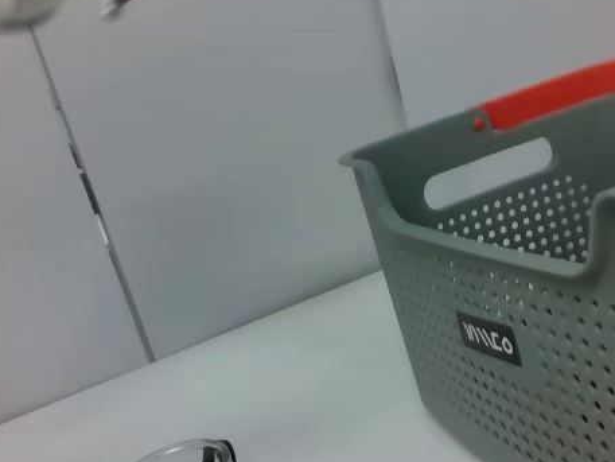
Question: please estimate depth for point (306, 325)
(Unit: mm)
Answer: The z-distance from the camera to point (306, 325) is 875 millimeters.

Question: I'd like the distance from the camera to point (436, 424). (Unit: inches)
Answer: The z-distance from the camera to point (436, 424) is 23.0 inches.

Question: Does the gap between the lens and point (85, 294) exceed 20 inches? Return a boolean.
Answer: true

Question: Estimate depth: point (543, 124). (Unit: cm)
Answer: Point (543, 124) lies at roughly 63.3 centimeters from the camera.

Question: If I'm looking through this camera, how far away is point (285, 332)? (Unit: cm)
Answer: Point (285, 332) is at a depth of 87.0 centimeters.

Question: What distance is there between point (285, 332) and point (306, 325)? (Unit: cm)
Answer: In the real scene, point (285, 332) and point (306, 325) are separated by 2.3 centimeters, point to point.

